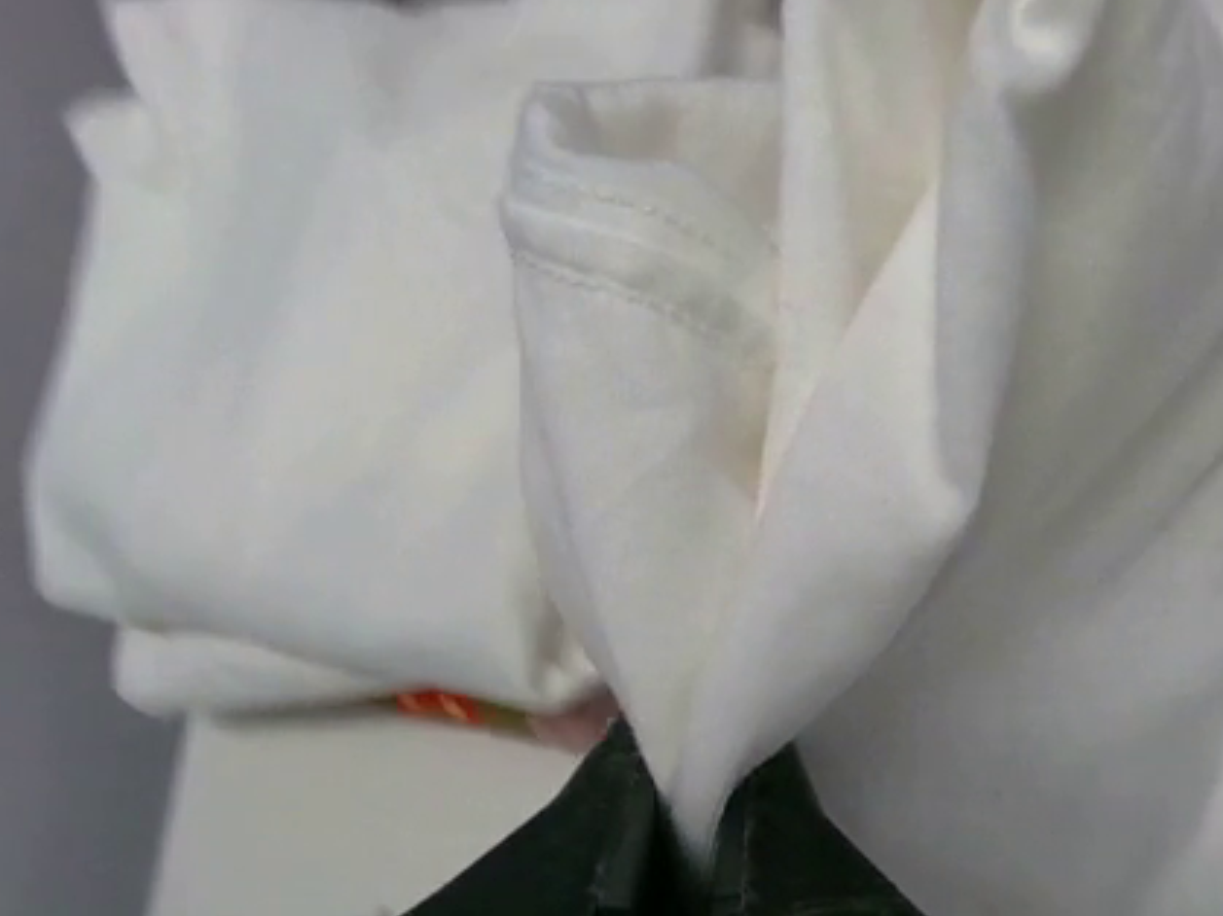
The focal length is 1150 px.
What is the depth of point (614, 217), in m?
0.129
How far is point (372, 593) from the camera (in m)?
0.277
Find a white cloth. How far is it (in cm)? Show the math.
Location: (275, 476)
Opposite edges: (343, 695), (427, 2)
Size in pixels = √((427 - 343)² + (695 - 2)²) = 698 px
Real size ≈ 19.8 cm
Depth = focal length × real size / size in pixels = 1150 × 19.8 / 698 = 32.6 cm
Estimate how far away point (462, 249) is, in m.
0.277
